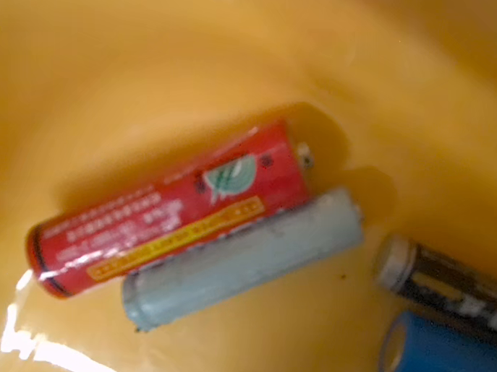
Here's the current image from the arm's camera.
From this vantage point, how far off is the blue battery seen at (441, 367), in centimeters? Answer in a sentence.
Looking through the camera, the blue battery seen at (441, 367) is about 8.5 centimeters away.
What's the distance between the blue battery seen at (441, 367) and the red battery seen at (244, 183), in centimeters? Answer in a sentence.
The red battery seen at (244, 183) lies at a distance from the blue battery seen at (441, 367) of about 4.5 centimeters.
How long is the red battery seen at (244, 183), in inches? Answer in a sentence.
The true length of the red battery seen at (244, 183), not its pixel size, is 1.9 inches.
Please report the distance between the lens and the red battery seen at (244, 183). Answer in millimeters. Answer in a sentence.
From the lens, the red battery seen at (244, 183) is about 78 millimeters away.
